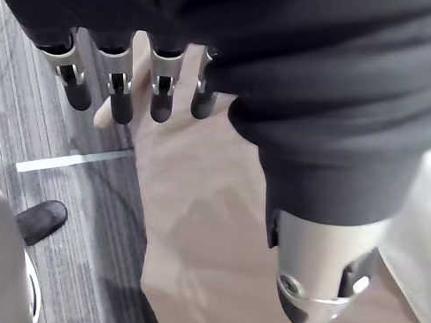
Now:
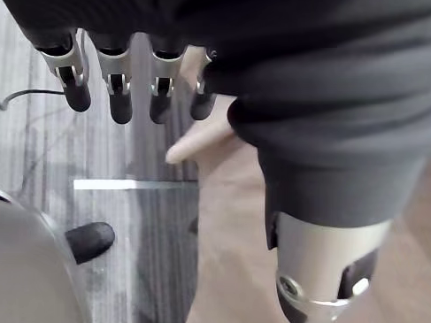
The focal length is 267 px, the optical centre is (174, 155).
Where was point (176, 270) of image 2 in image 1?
[134, 233]
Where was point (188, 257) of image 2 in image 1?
[144, 219]
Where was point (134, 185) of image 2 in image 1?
[81, 159]
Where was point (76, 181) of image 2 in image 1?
[18, 164]
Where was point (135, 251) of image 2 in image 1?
[91, 223]
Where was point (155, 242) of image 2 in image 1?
[110, 211]
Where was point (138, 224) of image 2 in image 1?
[90, 196]
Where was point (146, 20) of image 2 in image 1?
on the gripper
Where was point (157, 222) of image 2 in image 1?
[110, 192]
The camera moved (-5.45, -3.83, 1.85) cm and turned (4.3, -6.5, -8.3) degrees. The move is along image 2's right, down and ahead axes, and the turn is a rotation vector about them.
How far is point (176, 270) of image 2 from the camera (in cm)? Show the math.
Same point in image 1: (134, 233)
Lens distortion: small
Corrected for the turn = (134, 233) rotated by (-4.3, 6.5, 8.3) degrees = (152, 250)
Disparity in x = 152 − 176 = -24 px
Pixels from centre = 152 − 174 = -22 px
Depth = (focal length × move right − pixels from centre × move ahead) ÷ disparity = (267 × (-5.45) − (-22) × 1.85) ÷ (-24) = (-1455.15 − (-40.7)) ÷ (-24) = -1414.45 ÷ (-24) = 58.9 cm
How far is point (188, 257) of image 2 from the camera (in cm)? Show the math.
Same point in image 1: (144, 219)
Lens distortion: small
Corrected for the turn = (144, 219) rotated by (-4.3, 6.5, 8.3) degrees = (164, 237)
Disparity in x = 164 − 188 = -24 px
Pixels from centre = 164 − 174 = -10 px
Depth = (focal length × move right − pixels from centre × move ahead) ÷ disparity = (267 × (-5.45) − (-10) × 1.85) ÷ (-24) = (-1455.15 − (-18.5)) ÷ (-24) = -1436.65 ÷ (-24) = 59.9 cm
